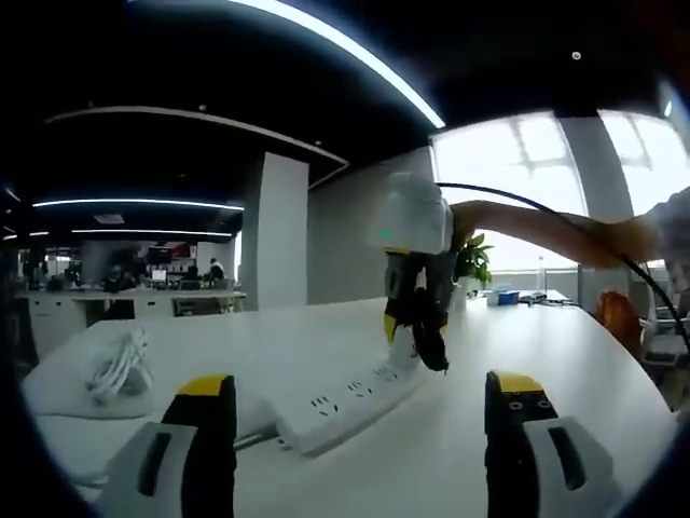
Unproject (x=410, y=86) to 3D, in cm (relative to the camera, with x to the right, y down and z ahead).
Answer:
(47.4, -161.0, 145.7)

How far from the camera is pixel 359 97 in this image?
189.3 centimetres

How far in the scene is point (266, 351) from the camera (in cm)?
39.4

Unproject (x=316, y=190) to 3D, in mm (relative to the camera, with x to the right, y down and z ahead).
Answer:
(-694, -1441, 3815)

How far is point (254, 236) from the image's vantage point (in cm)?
254.7

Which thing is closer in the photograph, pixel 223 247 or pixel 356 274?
pixel 356 274

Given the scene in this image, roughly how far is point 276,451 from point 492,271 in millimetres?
2353

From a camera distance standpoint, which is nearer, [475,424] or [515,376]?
[515,376]

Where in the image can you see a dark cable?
(568, 221)

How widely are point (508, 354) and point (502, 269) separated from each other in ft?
6.602

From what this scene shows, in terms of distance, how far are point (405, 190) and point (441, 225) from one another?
0.147ft

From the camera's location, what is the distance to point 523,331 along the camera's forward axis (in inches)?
16.51

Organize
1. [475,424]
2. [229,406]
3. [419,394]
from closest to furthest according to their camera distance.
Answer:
[229,406] < [475,424] < [419,394]

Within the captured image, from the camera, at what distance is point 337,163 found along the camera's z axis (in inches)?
123.02

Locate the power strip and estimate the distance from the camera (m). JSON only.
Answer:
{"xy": [345, 399], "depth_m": 0.183}

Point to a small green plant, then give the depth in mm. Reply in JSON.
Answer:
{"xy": [471, 259], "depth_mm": 873}

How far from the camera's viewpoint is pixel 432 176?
240.6 centimetres

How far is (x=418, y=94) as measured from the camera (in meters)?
1.549

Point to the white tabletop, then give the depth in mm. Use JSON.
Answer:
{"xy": [431, 453], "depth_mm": 126}

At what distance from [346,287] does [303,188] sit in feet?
5.045

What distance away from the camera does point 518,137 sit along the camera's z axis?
1.688 m
